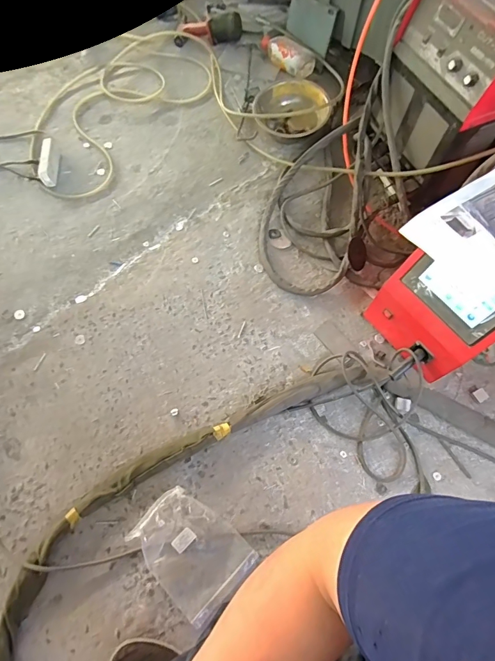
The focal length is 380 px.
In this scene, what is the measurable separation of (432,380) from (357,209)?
0.533m

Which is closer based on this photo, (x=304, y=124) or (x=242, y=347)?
(x=242, y=347)

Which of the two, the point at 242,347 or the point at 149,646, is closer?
the point at 149,646

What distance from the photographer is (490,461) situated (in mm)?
881

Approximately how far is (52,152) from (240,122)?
646 millimetres

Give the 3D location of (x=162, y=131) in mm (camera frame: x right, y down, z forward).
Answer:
(-294, -690, 1351)

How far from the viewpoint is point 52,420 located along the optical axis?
92.8 centimetres

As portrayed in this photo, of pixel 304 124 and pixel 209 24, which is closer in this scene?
pixel 304 124

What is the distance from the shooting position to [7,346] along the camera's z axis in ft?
3.352

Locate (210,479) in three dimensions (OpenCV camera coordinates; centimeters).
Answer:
(-8.4, 34.6, 85.8)

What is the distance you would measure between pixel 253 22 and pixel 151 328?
1.373m

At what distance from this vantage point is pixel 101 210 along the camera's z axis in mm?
1233

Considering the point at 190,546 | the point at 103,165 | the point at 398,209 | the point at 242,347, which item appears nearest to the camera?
the point at 190,546

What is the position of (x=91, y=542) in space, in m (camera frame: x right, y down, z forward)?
(-0.337, 0.458, 0.805)

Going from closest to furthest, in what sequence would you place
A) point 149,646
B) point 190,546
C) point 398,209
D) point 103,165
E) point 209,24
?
point 149,646, point 190,546, point 398,209, point 103,165, point 209,24

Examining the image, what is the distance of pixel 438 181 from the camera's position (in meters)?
1.011

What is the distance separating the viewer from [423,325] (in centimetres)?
84.0

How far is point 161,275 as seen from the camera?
1.107 metres

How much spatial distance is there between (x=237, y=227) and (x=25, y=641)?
1103 mm

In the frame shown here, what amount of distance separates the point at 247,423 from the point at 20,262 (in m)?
0.848

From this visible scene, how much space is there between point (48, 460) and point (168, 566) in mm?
371

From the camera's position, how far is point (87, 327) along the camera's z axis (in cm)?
103.8

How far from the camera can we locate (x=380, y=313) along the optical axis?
37.26 inches
